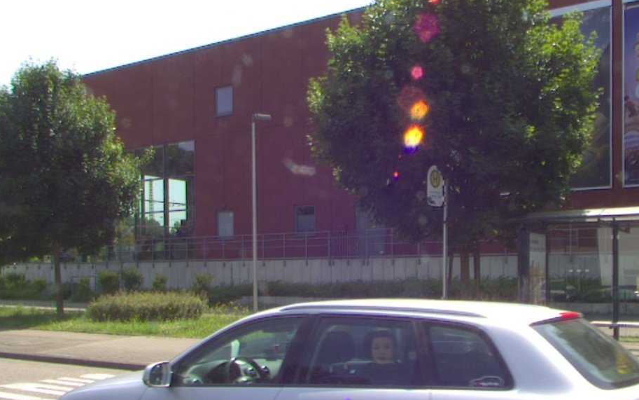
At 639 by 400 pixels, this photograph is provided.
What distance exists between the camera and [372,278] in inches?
1066

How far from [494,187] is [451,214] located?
1.03 m

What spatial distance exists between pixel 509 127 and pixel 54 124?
15.8m

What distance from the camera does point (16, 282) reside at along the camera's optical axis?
36.7 meters

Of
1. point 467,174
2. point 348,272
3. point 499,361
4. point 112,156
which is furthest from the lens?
point 348,272

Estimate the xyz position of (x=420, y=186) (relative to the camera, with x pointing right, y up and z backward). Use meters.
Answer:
(2.09, 0.26, -14.09)

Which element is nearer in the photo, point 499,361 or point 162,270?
point 499,361

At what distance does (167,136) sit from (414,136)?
85.9ft

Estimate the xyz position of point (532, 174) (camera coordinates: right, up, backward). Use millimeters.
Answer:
(4054, 466, -12902)

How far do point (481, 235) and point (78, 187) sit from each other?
13940mm

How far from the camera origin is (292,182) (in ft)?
105

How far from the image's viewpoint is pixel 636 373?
10.4ft

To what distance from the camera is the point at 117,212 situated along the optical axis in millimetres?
23661

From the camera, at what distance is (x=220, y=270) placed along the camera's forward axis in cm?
3185

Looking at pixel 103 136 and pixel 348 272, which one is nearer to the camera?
pixel 103 136

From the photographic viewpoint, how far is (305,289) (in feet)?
91.2

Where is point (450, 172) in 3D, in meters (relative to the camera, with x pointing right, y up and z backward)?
(2.58, 0.51, -13.46)

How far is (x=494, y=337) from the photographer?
3.14 m

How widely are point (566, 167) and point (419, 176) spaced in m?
3.45

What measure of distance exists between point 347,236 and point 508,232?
1350cm

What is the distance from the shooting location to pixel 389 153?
42.3ft

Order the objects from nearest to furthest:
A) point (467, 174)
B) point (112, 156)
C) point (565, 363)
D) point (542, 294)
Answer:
point (565, 363) < point (542, 294) < point (467, 174) < point (112, 156)

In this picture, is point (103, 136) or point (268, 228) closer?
point (103, 136)
